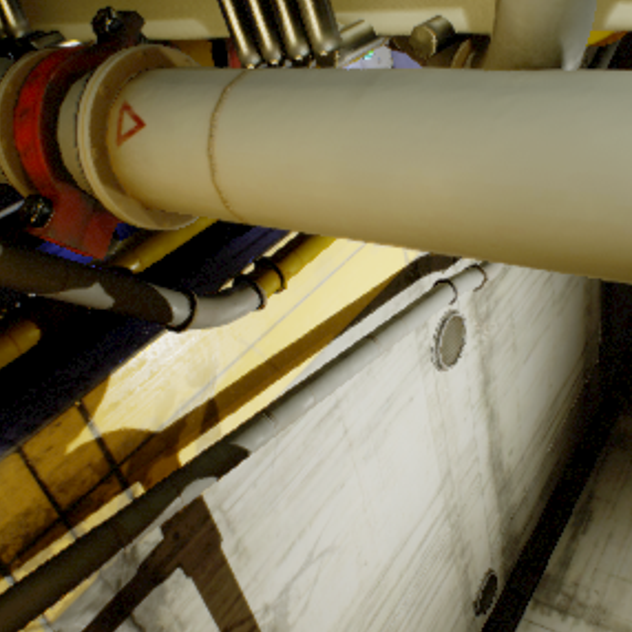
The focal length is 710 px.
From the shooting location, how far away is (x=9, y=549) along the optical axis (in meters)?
4.76

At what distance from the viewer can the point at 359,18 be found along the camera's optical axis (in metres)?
2.37

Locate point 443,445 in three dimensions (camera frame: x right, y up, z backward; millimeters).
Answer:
(1829, -1828, -9759)

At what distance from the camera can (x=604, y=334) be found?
15777mm

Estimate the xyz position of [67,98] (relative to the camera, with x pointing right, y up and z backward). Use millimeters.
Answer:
(-851, 759, -2619)

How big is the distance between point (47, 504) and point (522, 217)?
426 centimetres

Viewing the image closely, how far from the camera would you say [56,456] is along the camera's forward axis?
4907mm

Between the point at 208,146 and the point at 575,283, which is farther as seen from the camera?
the point at 575,283

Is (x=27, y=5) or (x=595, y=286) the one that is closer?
(x=27, y=5)

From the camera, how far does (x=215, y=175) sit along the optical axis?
7.24 feet

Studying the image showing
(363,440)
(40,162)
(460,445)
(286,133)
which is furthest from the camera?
(460,445)

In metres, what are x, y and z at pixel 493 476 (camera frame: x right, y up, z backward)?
(3.05, -2.72, -11.62)

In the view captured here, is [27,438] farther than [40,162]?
Yes

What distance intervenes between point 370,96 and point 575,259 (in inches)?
27.4

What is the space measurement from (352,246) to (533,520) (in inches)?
367

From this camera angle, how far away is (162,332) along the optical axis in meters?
5.43

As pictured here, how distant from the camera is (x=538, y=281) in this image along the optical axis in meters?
11.6

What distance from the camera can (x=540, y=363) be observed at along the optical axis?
1248 cm

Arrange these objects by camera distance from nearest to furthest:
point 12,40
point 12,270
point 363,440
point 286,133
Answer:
1. point 286,133
2. point 12,40
3. point 12,270
4. point 363,440

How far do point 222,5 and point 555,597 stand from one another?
13314 mm

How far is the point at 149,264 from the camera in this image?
528 cm

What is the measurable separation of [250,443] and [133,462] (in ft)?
2.86

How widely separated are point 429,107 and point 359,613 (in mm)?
8115
